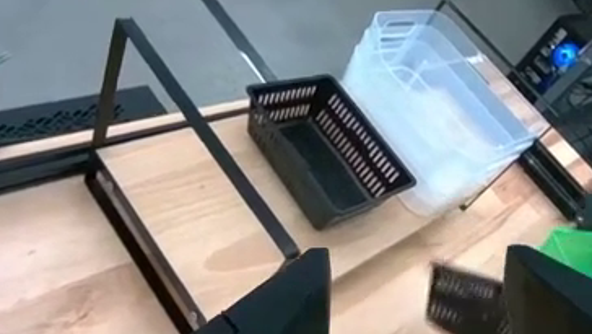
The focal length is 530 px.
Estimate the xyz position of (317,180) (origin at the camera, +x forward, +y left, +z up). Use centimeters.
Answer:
(51.9, -2.3, -1.3)

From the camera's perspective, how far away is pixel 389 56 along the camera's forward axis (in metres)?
0.627

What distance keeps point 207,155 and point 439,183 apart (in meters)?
0.235

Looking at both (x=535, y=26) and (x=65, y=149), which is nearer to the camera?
(x=65, y=149)

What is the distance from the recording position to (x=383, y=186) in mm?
515

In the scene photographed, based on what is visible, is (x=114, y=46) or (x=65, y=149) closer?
(x=114, y=46)

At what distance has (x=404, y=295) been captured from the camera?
21.73 inches

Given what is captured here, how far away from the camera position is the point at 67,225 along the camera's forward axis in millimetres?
461

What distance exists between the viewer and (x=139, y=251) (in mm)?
468

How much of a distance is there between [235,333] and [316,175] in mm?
454

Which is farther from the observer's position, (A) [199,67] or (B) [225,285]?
(A) [199,67]

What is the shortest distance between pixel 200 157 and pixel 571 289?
1.461ft

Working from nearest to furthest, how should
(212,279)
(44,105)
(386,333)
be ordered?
(212,279) → (386,333) → (44,105)

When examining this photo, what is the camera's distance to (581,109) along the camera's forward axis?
272.8 centimetres

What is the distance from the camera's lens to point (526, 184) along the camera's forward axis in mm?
788

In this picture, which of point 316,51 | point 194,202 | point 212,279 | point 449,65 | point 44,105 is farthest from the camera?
point 316,51

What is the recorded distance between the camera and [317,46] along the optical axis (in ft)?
7.642

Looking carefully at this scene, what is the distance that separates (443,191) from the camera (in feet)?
1.783

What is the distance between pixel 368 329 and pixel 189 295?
0.617ft

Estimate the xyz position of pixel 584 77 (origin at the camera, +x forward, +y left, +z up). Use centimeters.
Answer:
(210.0, -122.9, 38.4)

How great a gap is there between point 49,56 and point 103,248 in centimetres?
142.3

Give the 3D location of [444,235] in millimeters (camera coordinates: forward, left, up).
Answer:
(638, -187, -85)

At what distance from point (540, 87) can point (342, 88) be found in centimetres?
243.6
